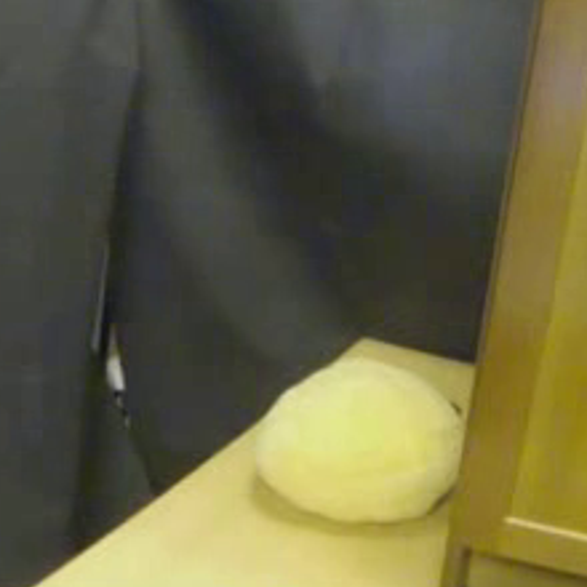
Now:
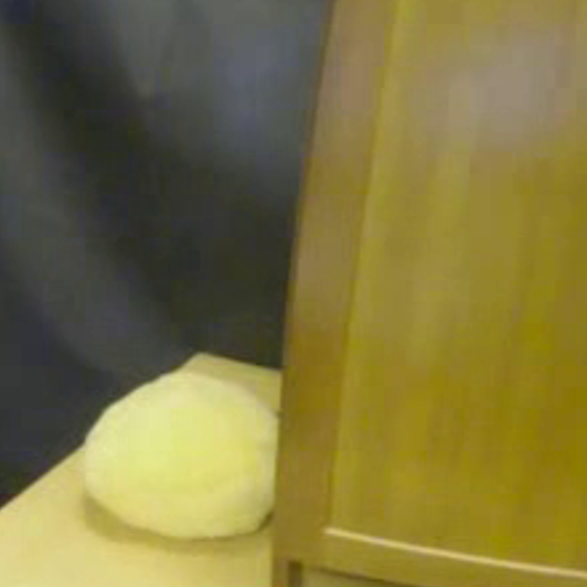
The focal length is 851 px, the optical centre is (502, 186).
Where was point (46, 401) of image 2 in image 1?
[217, 385]
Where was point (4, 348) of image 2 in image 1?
[174, 332]
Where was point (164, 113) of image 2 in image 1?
[343, 104]
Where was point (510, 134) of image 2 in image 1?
out of view
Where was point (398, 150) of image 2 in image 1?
out of view
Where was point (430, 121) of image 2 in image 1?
out of view
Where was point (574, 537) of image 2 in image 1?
out of view
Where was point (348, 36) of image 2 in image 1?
[554, 35]
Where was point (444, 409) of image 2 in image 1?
out of view
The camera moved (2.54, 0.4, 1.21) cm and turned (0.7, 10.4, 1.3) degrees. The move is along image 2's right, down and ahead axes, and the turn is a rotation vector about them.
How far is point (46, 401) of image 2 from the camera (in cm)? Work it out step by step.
In image 1: (217, 385)
Lens distortion: too large to triangulate
Depth by eye ≈ 98.3 cm
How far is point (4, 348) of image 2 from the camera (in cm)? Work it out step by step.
In image 1: (174, 332)
Lens distortion: too large to triangulate
Depth by eye ≈ 96.4 cm
